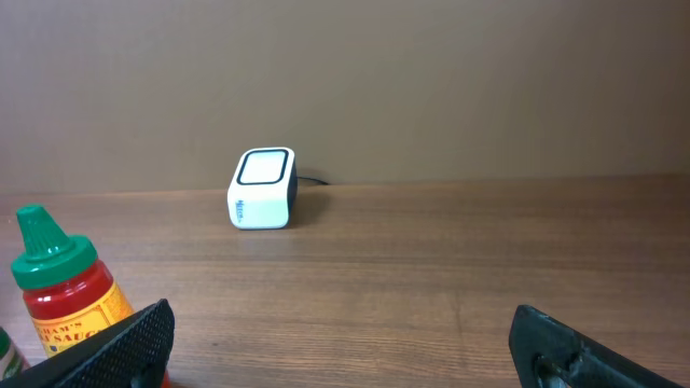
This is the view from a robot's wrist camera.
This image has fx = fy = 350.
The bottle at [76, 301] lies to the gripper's left.
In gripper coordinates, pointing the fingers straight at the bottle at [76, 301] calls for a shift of 157 millimeters to the left and 71 millimeters down.
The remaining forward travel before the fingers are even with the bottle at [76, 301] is 86 millimeters.
